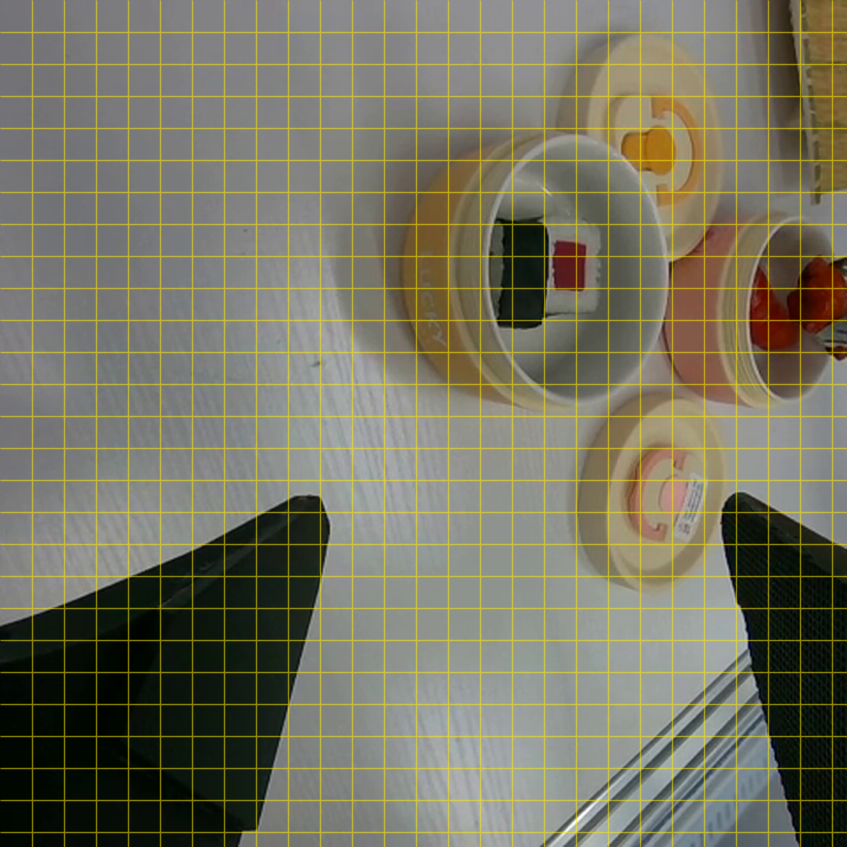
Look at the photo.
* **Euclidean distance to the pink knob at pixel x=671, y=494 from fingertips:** 268 mm
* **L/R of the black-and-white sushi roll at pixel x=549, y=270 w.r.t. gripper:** Right
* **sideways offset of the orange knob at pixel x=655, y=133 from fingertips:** 70 mm right
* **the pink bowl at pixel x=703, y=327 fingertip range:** 264 mm
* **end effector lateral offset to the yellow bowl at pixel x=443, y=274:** 29 mm left
